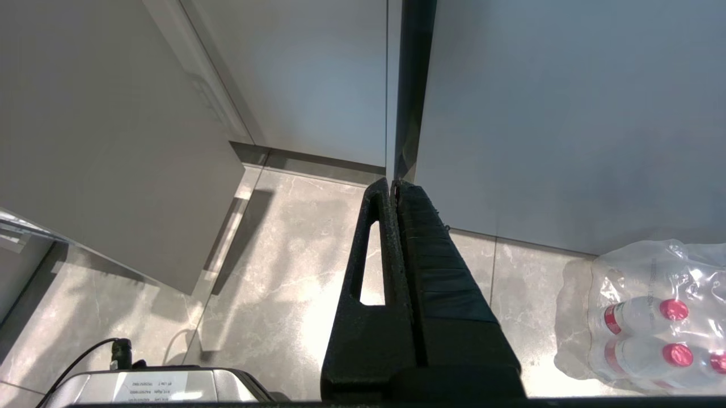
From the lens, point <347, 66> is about 59 cm away.
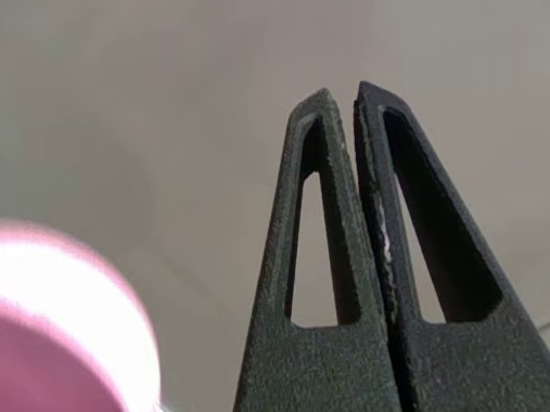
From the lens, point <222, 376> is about 48 cm away.
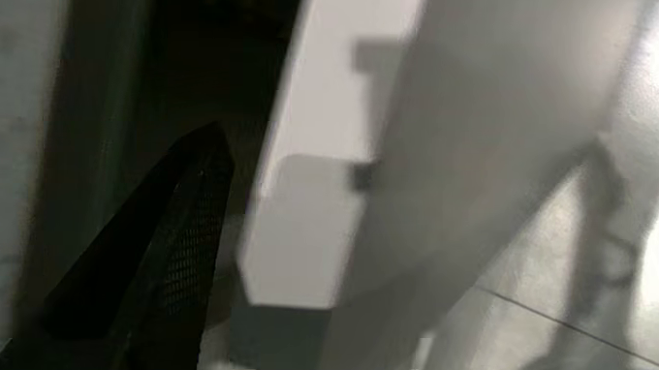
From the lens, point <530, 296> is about 89 cm away.
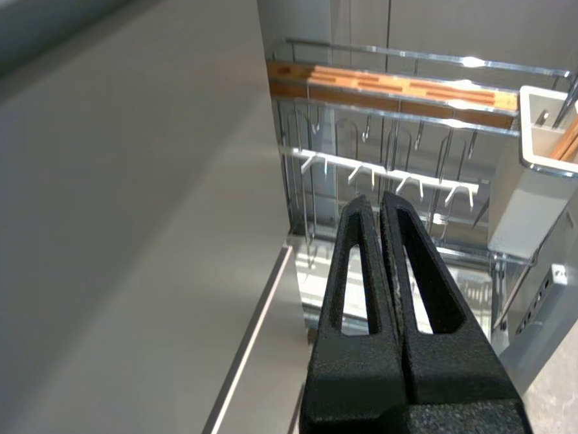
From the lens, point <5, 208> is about 18 cm away.
